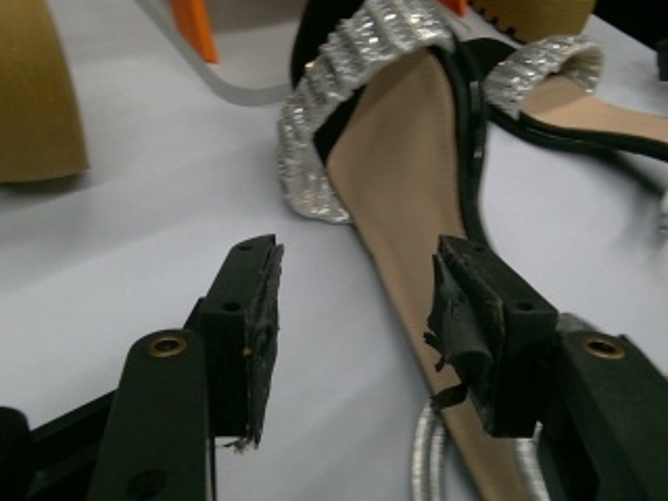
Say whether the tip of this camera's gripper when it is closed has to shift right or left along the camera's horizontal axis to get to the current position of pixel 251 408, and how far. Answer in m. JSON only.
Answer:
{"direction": "left", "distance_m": 0.020}

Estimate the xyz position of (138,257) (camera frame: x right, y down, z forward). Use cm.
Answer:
(-8.1, 0.3, 18.6)

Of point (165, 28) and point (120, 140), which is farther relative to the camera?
point (165, 28)

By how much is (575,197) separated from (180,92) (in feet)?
0.81

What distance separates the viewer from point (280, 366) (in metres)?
0.17

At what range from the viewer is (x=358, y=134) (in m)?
0.21

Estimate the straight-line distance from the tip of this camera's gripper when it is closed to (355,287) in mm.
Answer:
92

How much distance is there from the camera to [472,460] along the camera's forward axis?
0.16 metres

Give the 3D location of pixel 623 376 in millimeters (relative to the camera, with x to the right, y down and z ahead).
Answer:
(40, 18, 64)

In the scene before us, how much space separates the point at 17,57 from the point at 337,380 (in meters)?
0.15

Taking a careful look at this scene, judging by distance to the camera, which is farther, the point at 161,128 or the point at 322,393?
the point at 161,128

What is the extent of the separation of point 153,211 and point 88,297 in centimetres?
4.9

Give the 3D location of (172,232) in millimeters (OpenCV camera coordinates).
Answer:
(-72, -8, 198)

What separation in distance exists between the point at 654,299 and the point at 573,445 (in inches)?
8.91

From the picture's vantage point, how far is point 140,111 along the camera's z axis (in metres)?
0.24

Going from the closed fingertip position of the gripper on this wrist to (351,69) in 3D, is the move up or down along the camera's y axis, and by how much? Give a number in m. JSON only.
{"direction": "up", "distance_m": 0.080}

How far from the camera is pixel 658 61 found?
15.21 inches

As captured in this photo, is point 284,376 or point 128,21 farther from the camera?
point 128,21

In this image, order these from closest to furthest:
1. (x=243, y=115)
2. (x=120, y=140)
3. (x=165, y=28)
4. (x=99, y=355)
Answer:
(x=99, y=355)
(x=120, y=140)
(x=243, y=115)
(x=165, y=28)

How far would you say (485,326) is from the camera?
0.08 meters

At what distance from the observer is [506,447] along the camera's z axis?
15.8cm

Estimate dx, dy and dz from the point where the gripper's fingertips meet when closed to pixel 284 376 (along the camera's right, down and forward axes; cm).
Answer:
(-2.5, 4.0, 5.8)

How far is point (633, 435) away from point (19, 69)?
0.18 m

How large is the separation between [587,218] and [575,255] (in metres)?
0.04

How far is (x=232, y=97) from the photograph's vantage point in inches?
10.12

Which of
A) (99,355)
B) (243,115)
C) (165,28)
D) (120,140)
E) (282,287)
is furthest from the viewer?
(165,28)

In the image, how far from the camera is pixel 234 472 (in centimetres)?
14.8
